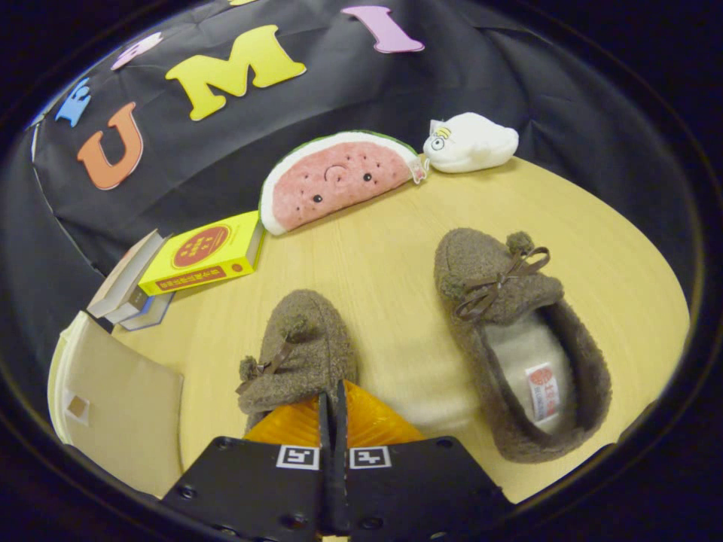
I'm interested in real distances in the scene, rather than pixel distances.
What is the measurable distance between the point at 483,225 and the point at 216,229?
47.5 centimetres

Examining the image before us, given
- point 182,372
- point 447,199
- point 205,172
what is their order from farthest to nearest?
1. point 205,172
2. point 447,199
3. point 182,372

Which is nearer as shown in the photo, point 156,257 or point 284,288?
point 284,288

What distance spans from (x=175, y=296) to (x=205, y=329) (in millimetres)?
203

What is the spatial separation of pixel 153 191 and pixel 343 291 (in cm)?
75.7

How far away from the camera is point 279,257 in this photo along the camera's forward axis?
0.379 metres

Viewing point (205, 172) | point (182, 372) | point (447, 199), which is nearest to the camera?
point (182, 372)

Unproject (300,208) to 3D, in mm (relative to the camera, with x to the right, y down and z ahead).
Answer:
(-101, -121, 383)

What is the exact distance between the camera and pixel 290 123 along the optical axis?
519 millimetres

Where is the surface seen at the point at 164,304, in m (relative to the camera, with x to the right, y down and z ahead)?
(-0.416, 0.081, 0.384)

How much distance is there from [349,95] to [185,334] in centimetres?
74.7

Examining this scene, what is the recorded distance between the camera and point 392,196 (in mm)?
409

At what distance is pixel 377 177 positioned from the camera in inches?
14.75

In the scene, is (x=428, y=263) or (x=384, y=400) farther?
(x=428, y=263)

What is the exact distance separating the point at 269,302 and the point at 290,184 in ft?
0.721

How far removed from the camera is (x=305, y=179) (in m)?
0.358

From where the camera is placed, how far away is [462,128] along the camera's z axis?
1.135ft

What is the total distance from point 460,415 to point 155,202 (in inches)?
36.66

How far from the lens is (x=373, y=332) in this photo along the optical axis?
22.9 cm

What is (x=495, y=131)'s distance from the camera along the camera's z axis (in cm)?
32.3

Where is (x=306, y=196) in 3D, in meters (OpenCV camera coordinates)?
(-0.087, -0.141, 0.372)

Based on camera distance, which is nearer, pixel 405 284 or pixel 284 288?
pixel 405 284

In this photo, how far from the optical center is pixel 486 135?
12.86 inches
